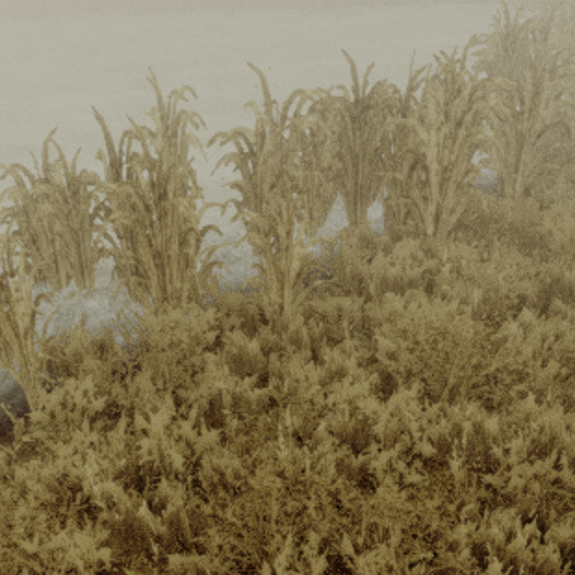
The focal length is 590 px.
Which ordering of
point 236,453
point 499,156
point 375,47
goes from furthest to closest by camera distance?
point 375,47 > point 499,156 > point 236,453

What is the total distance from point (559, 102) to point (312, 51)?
12547 millimetres

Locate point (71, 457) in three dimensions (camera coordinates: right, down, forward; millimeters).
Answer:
(-1335, 1039, 3552)

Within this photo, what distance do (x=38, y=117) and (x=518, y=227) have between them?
1090 cm

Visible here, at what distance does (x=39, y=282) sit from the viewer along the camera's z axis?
593cm

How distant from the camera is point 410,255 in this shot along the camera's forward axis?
230 inches

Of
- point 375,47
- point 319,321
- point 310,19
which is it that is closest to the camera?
point 319,321

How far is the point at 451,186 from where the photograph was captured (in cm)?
613

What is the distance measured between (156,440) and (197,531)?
0.58 meters

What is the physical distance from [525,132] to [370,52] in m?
11.7

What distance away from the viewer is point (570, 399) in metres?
4.46

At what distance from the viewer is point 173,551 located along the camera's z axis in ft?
11.2

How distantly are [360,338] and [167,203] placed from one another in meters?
2.03

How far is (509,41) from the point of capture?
9.59 metres

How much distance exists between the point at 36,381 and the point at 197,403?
1255 millimetres

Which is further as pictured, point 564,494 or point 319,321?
point 319,321

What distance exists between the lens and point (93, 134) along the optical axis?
38.5ft

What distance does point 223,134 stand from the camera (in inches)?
233

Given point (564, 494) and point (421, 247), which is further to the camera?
point (421, 247)

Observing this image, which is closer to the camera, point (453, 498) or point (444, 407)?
point (453, 498)

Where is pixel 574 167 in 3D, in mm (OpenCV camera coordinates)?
(3179, -1415, 7506)

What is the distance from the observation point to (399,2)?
77.8 feet

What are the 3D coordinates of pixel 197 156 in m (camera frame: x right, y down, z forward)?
(-1.63, -2.35, 10.36)
